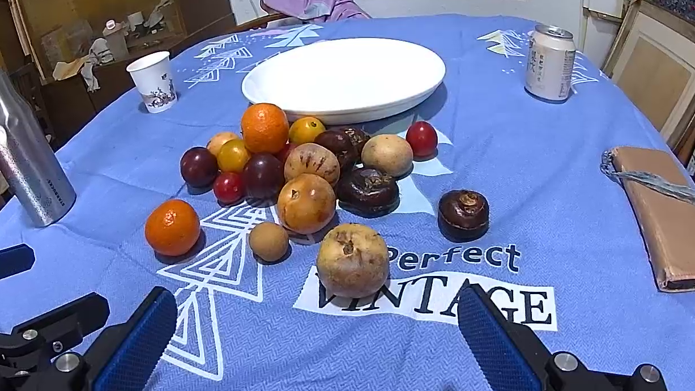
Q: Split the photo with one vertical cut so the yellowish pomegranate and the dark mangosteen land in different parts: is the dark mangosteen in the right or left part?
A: right
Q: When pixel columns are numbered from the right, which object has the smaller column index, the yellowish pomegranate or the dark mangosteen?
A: the dark mangosteen
